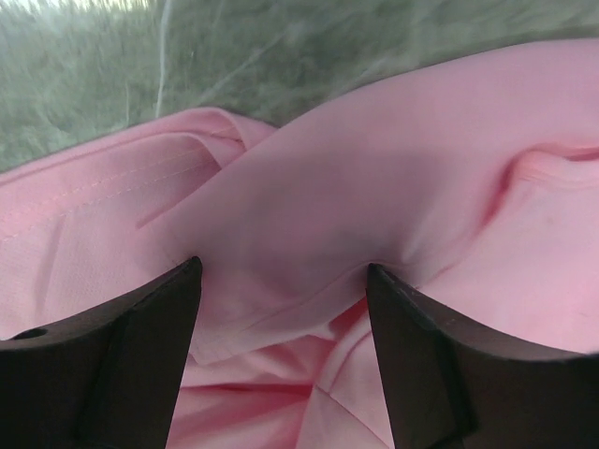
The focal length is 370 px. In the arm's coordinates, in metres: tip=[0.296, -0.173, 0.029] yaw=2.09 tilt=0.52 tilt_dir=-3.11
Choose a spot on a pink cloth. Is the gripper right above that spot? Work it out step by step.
Pink cloth: pixel (450, 173)
Spot straight below the gripper: (283, 270)
Error right in the image ≈ 0.065 m
Error up in the image ≈ 0.039 m
Image right, in the arm's axes = (cos(yaw), sin(yaw)) = (cos(2.09), sin(2.09)) = (-0.496, 0.868)
Image up, in the arm's axes = (-sin(yaw), cos(yaw)) = (-0.868, -0.496)
Move = error right · image right + error up · image up = 0.065 · (-0.496, 0.868) + 0.039 · (-0.868, -0.496) = (-0.066, 0.037) m
Target = tip + move = (0.296, -0.173) + (-0.066, 0.037) = (0.230, -0.136) m
Distance to move = √((-0.066)² + 0.037²) = 0.076 m
Lined up (within 0.02 m)? 0.076 ≥ 0.02, so no
